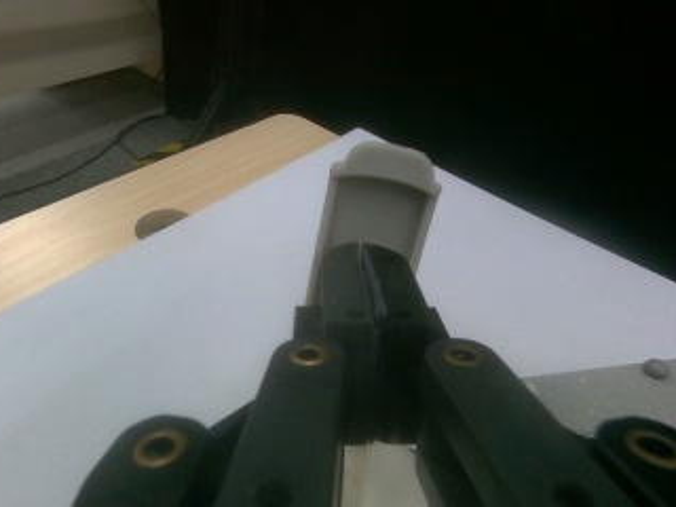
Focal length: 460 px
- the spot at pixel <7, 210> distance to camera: 125.1 centimeters
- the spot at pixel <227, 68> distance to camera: 128.8 centimeters
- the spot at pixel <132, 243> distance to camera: 35.8 centimeters
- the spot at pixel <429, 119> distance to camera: 80.6 centimeters
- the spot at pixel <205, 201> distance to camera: 41.5 centimeters
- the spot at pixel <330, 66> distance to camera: 94.2 centimeters
